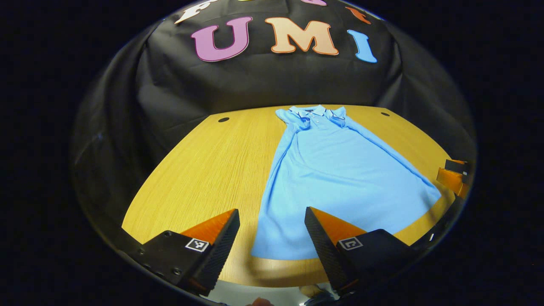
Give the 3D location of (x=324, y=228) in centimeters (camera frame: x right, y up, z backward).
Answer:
(4.5, -7.1, -9.4)

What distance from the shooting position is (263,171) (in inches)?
10.51

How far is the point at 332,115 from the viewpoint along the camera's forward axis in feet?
1.437

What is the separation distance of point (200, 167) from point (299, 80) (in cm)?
57.5

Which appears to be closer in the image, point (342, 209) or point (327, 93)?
point (342, 209)

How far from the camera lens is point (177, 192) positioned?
0.230 metres

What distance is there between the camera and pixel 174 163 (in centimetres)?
31.7

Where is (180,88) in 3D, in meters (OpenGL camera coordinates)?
(-0.468, 0.388, -0.500)

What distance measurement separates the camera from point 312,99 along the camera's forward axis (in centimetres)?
60.5

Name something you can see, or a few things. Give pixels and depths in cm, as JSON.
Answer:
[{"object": "wooden table", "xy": [203, 170], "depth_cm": 28.6}]

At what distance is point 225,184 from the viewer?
245 millimetres

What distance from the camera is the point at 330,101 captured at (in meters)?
0.606

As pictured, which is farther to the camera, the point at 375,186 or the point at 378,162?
the point at 378,162

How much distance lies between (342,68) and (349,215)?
2.253 feet

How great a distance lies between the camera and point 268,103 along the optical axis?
0.629 metres

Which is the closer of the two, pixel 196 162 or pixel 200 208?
pixel 200 208

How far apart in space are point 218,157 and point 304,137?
231mm

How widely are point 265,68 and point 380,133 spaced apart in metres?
0.548
